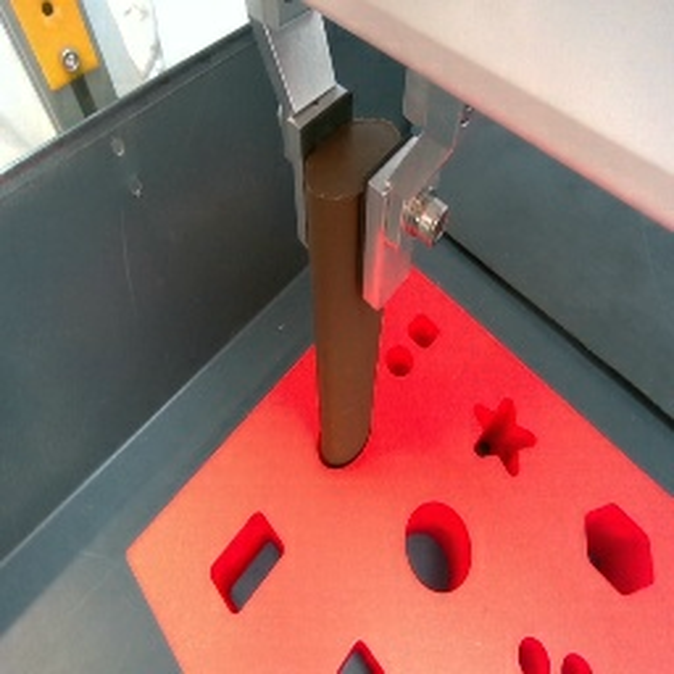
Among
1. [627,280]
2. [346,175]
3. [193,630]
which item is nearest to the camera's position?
[346,175]

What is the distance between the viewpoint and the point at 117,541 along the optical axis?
264mm

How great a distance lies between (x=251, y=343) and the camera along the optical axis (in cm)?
32.9

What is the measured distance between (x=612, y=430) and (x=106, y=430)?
0.357m

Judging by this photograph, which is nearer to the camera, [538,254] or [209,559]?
[209,559]

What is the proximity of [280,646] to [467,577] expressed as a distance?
0.096 meters

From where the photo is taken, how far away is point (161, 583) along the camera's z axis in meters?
0.208

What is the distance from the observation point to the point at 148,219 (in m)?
0.256

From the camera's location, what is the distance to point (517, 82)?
0.068 m

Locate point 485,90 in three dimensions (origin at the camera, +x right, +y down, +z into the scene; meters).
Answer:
(0.028, -0.033, 0.072)

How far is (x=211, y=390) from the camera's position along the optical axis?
1.021 ft

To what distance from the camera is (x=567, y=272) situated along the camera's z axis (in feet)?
1.051

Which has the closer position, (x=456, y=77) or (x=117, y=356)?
(x=456, y=77)

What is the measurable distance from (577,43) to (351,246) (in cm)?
7.0

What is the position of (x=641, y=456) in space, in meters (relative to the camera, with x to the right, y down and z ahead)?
(0.219, 0.063, 0.285)

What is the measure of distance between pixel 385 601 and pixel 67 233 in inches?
8.94

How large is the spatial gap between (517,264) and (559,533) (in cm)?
17.9

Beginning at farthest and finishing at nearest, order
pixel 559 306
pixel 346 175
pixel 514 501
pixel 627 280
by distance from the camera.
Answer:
pixel 559 306, pixel 627 280, pixel 514 501, pixel 346 175

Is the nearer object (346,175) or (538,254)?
(346,175)

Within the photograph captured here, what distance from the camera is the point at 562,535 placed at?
21.6cm

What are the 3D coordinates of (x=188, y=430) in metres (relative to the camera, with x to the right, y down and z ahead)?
(-0.102, 0.051, 0.297)

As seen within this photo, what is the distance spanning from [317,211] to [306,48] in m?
0.034

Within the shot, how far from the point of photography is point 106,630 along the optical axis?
0.242m
